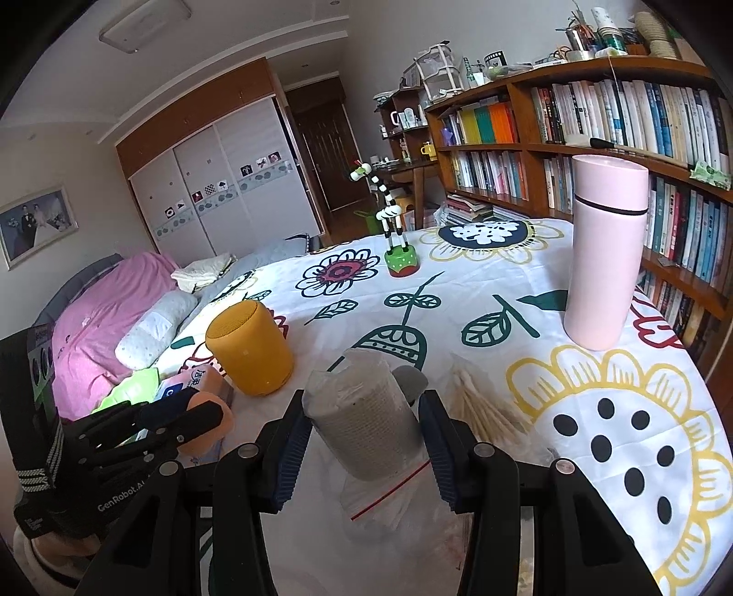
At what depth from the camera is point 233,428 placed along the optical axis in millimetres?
243

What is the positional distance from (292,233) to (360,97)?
2177 millimetres

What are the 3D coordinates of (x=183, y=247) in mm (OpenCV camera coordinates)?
(-2515, -1030, 3140)

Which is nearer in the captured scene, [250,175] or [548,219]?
[548,219]

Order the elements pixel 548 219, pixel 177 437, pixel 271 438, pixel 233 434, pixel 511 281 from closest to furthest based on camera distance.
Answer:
pixel 271 438, pixel 177 437, pixel 233 434, pixel 511 281, pixel 548 219

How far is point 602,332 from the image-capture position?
178 mm

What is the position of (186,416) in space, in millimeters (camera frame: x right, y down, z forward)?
(-115, 59, 144)

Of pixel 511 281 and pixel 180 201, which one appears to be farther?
pixel 180 201

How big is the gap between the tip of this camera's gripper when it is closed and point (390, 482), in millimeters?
80

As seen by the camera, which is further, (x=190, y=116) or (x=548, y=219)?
(x=190, y=116)

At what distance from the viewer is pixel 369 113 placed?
9.786 feet

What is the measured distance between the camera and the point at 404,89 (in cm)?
146.8

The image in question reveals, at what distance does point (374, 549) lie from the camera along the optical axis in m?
0.131

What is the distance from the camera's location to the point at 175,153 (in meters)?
2.485

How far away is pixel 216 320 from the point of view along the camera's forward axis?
258 mm

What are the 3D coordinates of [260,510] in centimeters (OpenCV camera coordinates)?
(-2.9, 5.1, 6.0)

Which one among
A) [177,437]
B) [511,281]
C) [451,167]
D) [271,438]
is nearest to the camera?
[271,438]

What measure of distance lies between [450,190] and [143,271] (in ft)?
7.736

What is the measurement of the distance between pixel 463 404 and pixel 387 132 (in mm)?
2623

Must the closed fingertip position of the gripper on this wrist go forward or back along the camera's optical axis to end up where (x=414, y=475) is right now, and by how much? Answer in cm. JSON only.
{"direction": "forward", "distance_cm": 3.7}

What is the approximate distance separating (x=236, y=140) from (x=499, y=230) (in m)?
3.550

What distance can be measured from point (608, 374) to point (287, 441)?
0.238m

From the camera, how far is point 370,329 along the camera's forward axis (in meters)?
0.306

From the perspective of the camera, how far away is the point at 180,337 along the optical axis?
476mm

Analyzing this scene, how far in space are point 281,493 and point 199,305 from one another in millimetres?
1920

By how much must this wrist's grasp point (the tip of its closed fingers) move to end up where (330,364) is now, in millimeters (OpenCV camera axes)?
(-40, 5, 153)

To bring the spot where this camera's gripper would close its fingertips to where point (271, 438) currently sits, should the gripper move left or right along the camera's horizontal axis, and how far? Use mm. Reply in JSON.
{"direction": "left", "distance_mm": 32}
